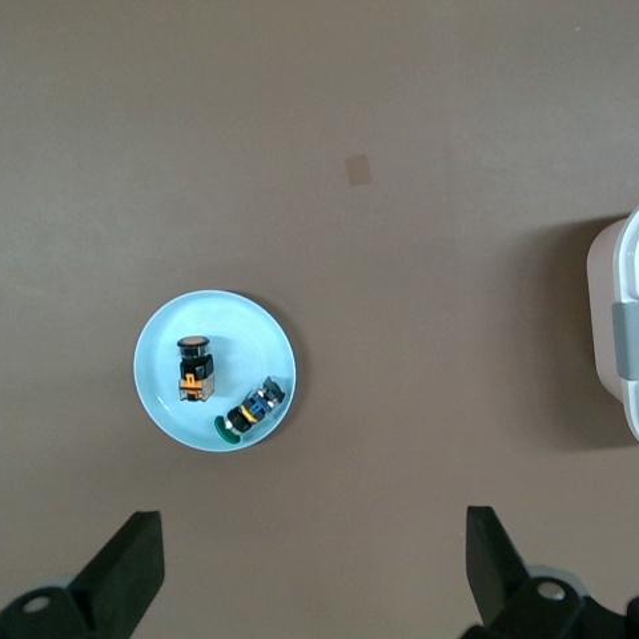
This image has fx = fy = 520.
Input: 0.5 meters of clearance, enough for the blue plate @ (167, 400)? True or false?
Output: True.
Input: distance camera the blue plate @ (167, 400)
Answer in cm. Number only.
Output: 60
